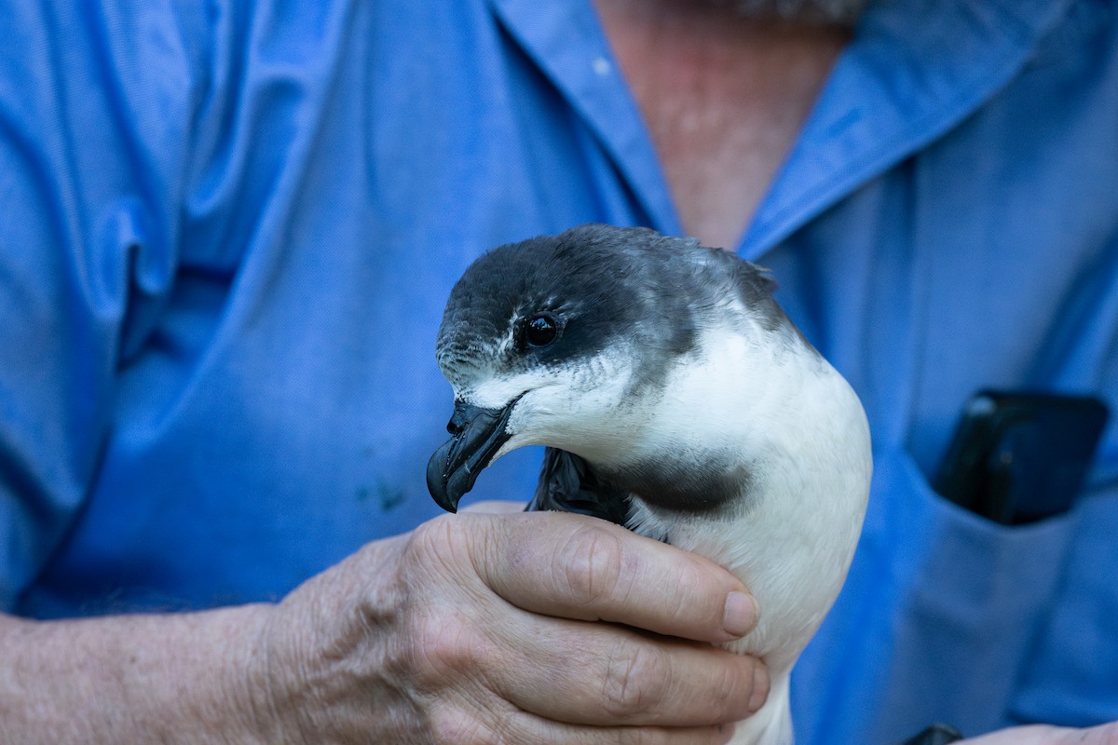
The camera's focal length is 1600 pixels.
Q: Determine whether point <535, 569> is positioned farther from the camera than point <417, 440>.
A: No.
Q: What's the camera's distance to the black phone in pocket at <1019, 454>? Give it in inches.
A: 19.9 inches.
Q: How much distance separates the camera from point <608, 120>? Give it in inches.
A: 19.4 inches.
